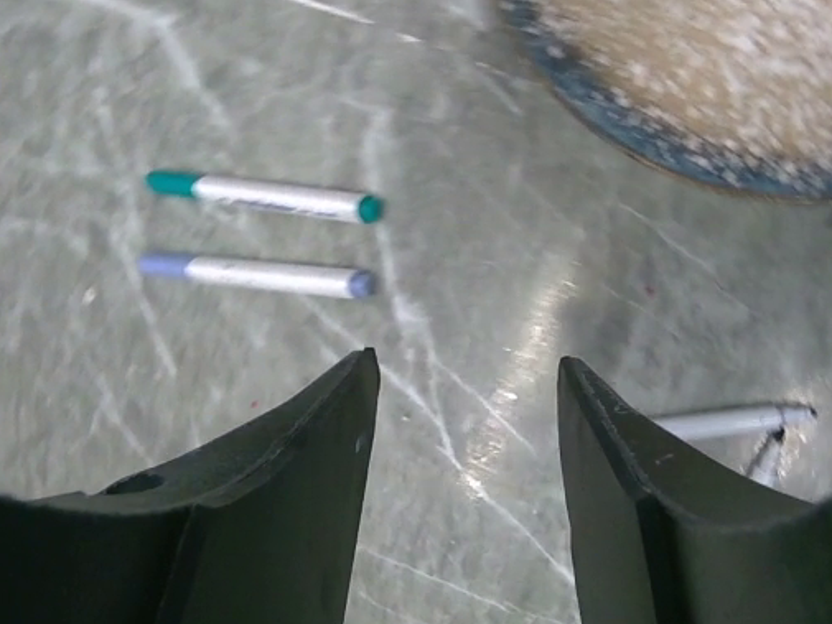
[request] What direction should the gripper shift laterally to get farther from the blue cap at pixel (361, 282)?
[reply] right
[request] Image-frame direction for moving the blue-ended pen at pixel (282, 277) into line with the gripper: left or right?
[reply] right
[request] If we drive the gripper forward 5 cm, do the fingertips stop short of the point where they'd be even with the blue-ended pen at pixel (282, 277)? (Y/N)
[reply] Y
